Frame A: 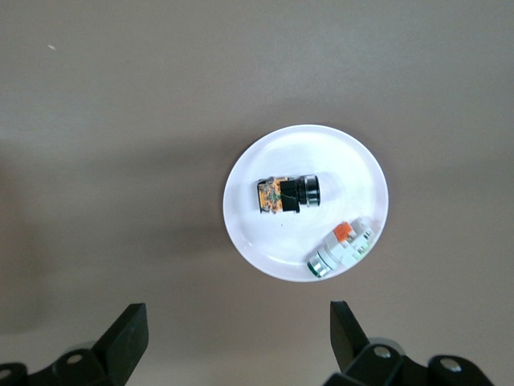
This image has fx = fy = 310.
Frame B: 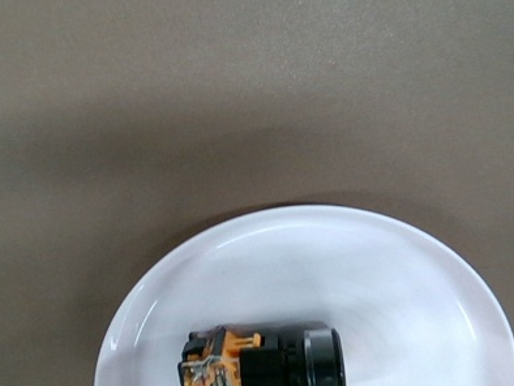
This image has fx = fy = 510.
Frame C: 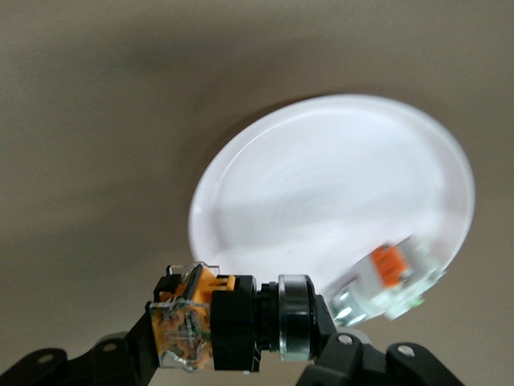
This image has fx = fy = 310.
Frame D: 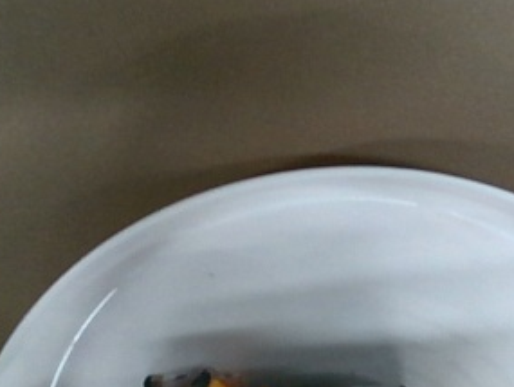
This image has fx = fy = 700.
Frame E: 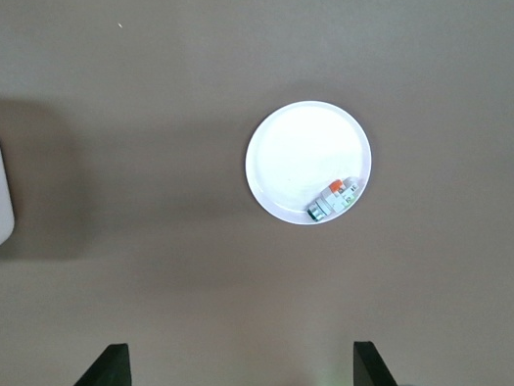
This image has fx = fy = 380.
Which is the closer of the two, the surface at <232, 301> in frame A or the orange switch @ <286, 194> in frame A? the orange switch @ <286, 194> in frame A
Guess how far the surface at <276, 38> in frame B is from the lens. 201 mm
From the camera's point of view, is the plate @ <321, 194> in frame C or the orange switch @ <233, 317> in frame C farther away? the plate
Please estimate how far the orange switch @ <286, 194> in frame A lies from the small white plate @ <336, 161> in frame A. 71 mm
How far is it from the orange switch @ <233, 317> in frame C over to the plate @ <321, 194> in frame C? 117 mm
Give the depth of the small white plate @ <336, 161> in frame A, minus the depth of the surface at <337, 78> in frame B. 146 mm
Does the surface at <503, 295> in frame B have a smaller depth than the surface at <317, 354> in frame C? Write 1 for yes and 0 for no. 0
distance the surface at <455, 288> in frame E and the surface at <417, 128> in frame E 291 mm
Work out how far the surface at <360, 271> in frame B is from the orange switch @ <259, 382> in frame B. 64 mm
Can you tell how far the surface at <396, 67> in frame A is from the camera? 326 mm
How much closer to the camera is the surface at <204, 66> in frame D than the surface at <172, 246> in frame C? 80 mm
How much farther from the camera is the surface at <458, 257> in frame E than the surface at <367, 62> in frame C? 444 mm
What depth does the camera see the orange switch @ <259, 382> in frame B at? 198 mm
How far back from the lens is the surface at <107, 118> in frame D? 161 mm
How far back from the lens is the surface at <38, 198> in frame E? 595 mm
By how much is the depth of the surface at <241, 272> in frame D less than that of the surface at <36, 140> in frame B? 40 mm
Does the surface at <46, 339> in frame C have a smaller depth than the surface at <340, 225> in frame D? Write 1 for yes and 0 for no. 0
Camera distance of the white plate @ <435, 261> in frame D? 164 mm
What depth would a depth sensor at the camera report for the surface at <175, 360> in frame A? 431 mm
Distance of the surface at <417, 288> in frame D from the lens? 167 mm
